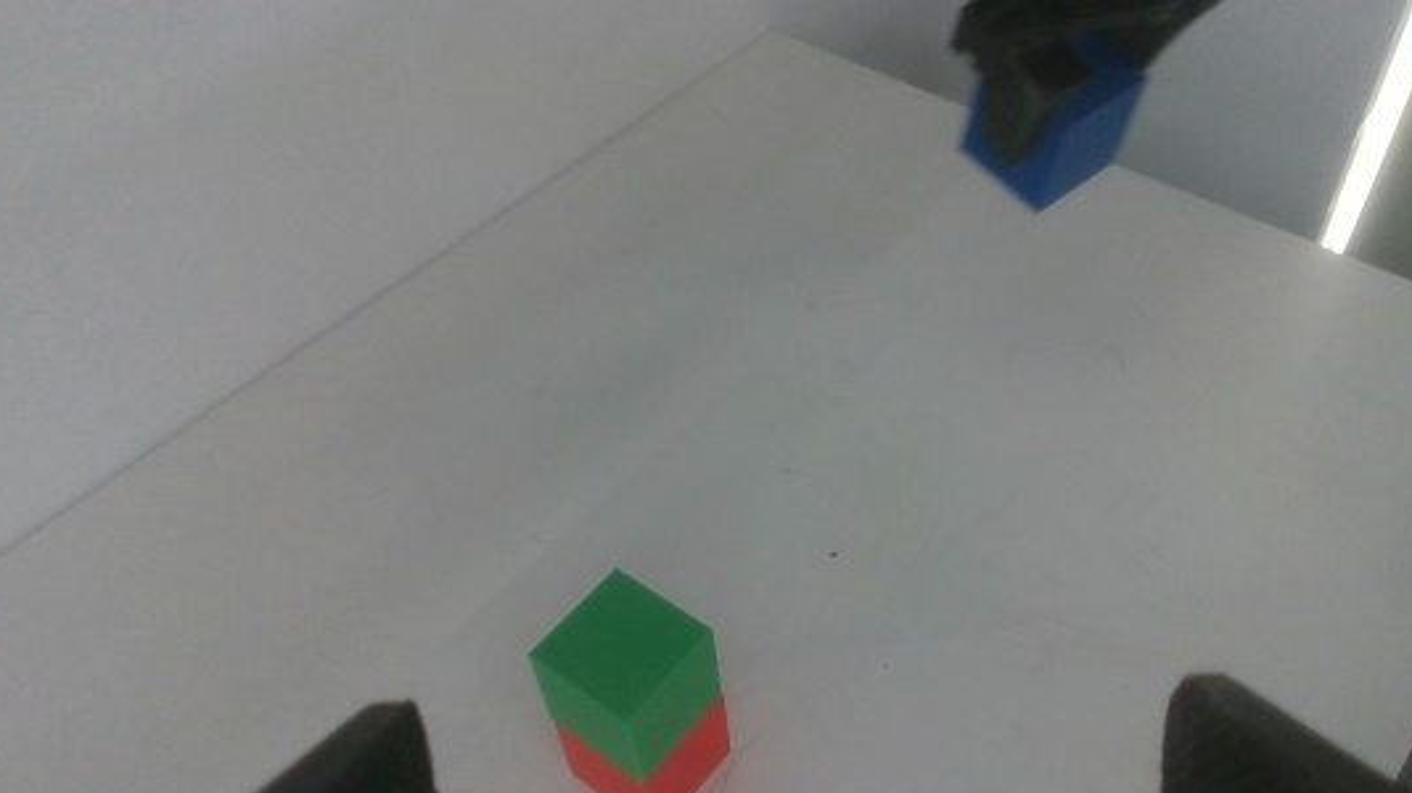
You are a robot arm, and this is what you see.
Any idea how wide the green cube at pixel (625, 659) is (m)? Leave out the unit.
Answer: 0.064
